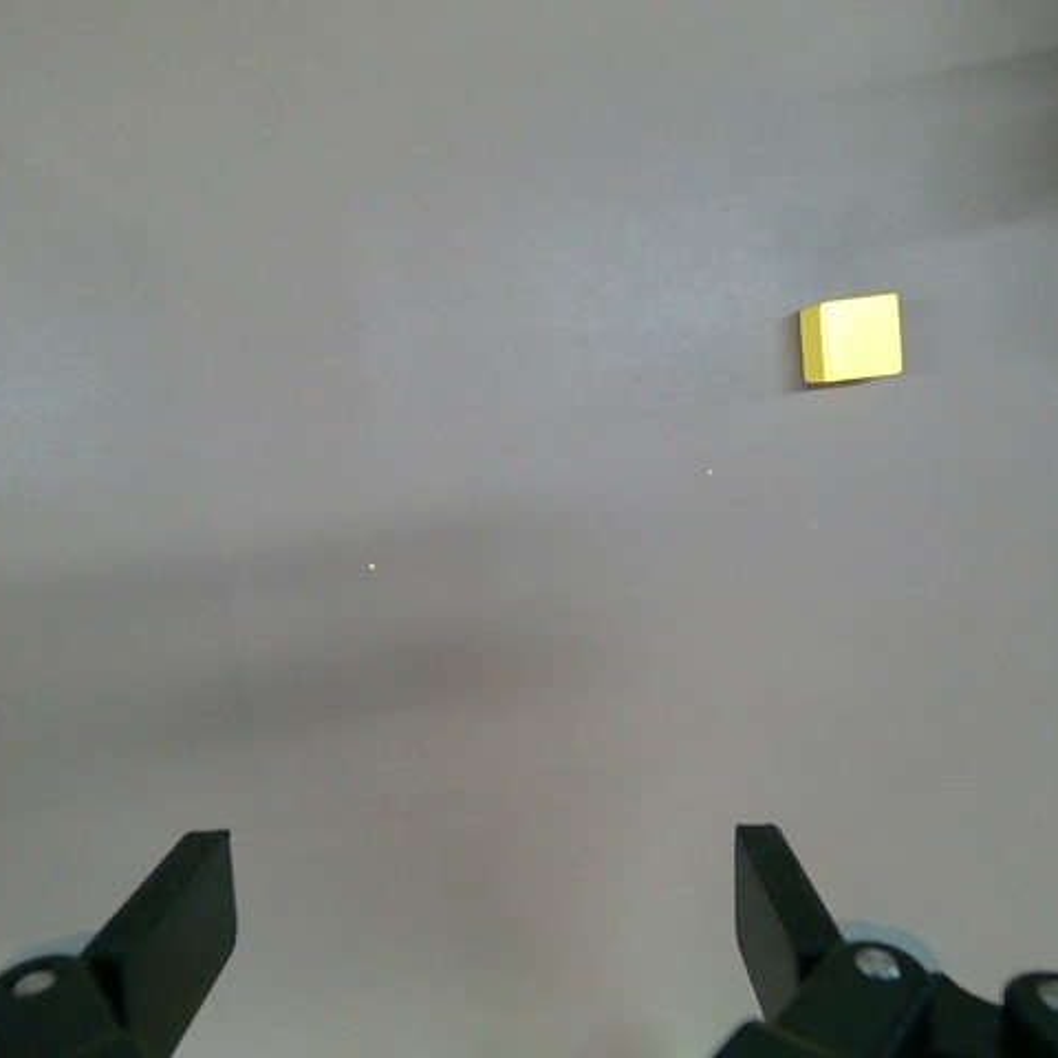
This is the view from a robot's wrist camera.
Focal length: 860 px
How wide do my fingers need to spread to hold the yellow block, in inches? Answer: Looks like 2.4 in.
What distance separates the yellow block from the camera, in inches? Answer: The camera is 20.9 in from the yellow block.
